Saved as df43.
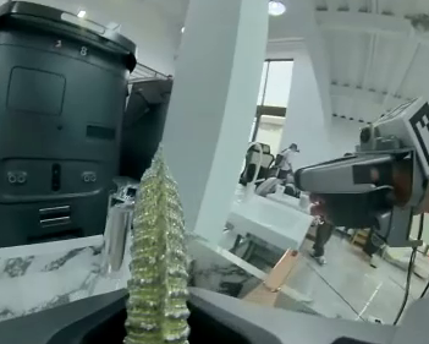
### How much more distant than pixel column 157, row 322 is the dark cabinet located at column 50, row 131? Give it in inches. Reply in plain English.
Just about 13.4 inches.

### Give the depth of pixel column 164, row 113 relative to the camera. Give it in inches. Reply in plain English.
That's 34.7 inches.

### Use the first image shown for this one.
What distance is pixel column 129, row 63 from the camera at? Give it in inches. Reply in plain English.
Around 23.6 inches.

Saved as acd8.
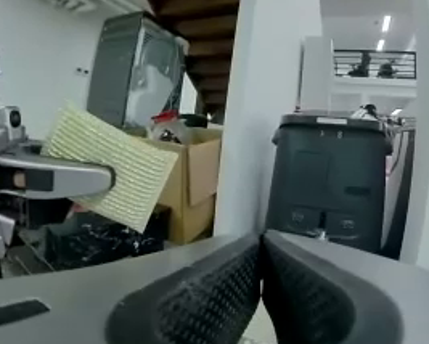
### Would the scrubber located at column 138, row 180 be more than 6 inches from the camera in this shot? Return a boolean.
True

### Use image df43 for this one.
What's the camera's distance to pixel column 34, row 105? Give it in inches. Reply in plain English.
Around 13.5 inches.

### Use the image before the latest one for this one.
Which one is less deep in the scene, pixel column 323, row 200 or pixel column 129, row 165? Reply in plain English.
Pixel column 323, row 200.

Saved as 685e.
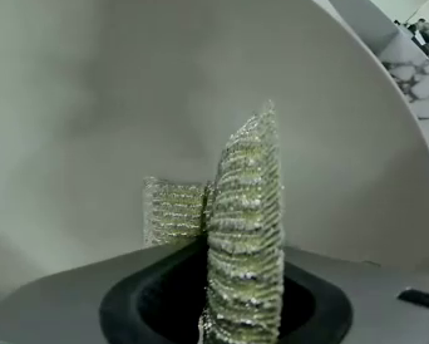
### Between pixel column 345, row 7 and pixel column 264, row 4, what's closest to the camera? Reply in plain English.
Should be pixel column 264, row 4.

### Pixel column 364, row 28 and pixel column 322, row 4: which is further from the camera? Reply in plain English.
Pixel column 364, row 28 sits farther back.

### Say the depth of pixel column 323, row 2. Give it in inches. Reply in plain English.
Around 2.4 inches.

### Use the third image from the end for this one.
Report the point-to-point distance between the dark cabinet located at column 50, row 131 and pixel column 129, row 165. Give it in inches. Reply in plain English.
Straight line: 22.9 inches.

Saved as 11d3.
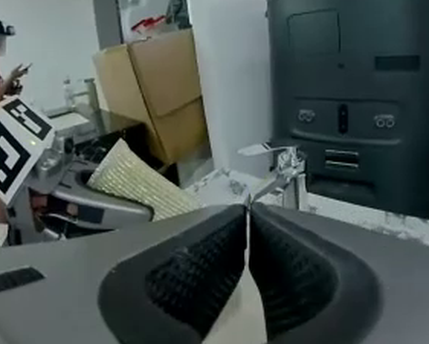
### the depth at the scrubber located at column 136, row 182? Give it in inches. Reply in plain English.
Somewhere near 10.3 inches.

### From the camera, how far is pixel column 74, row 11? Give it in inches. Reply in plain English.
98.2 inches from the camera.

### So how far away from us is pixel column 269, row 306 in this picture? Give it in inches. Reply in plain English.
The depth is 4.6 inches.

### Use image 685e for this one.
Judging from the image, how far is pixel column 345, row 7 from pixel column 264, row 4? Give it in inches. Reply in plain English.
Close to 4.8 inches.

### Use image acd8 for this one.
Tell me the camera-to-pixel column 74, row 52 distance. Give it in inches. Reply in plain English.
Depth: 119.0 inches.

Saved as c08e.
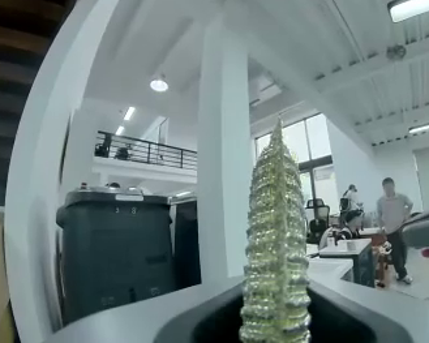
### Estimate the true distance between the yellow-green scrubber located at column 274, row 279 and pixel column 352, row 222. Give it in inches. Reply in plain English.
That's roughly 115.0 inches.

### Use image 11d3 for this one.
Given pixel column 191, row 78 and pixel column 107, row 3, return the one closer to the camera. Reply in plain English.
Should be pixel column 191, row 78.

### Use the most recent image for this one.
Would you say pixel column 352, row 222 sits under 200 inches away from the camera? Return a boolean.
True

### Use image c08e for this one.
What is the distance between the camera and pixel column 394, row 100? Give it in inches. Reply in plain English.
Roughly 97.7 inches.

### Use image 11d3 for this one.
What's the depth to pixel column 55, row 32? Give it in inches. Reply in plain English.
Somewhere near 97.9 inches.

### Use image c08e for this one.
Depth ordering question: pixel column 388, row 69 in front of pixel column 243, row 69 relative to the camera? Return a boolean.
False

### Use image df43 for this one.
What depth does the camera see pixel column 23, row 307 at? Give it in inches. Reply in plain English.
Roughly 4.5 inches from the viewpoint.

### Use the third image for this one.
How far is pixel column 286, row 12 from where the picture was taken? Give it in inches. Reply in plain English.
Roughly 2.6 inches from the viewpoint.

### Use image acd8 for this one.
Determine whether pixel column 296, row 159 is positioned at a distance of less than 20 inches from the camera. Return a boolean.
False

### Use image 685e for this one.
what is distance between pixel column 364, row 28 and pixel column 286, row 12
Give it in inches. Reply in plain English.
About 5.2 inches.

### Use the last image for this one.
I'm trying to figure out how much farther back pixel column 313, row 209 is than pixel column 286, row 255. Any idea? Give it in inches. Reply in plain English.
Just about 130.7 inches.

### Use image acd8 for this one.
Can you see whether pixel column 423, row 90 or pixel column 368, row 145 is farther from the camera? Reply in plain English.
Pixel column 368, row 145 is the more distant one.

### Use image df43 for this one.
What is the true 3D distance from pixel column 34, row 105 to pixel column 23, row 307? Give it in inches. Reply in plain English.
Looks like 19.7 inches.

